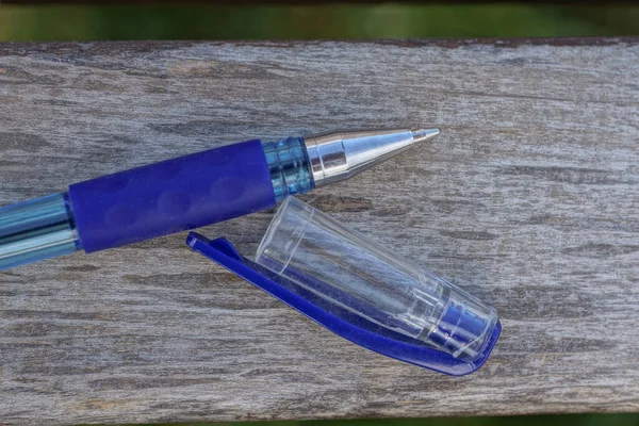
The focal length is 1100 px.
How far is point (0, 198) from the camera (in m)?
0.179
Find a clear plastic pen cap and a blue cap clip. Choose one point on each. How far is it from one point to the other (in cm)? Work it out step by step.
Clear plastic pen cap: pixel (373, 282), depth ≈ 17.9 cm
Blue cap clip: pixel (338, 313), depth ≈ 18.2 cm
Gap across the image ≈ 0.8 cm
Depth gap = 18.2 − 17.9 = 0.3 cm
Total distance = √(gap across the image² + depth gap²) = √(0.8² + 0.3²) = 0.9 cm
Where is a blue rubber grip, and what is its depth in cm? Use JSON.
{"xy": [171, 195], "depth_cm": 17.0}
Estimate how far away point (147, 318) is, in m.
0.180
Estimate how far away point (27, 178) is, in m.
0.180
